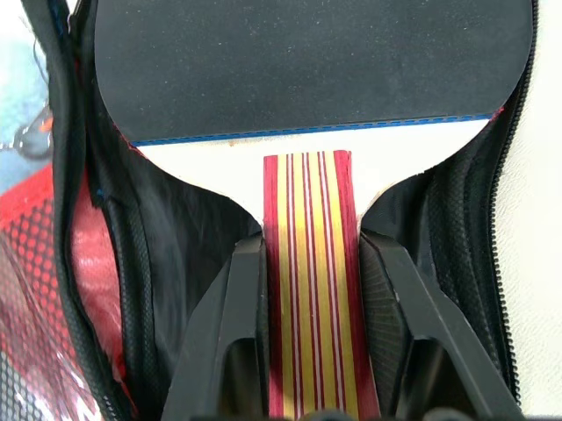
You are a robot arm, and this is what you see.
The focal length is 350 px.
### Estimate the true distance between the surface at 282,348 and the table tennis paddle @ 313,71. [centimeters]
7.5 centimetres

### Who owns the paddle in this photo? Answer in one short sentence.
I can't tell from the photo who owns it.

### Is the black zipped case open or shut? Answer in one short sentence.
The case is open.

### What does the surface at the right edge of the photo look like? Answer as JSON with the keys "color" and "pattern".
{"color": "cream", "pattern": "plain"}

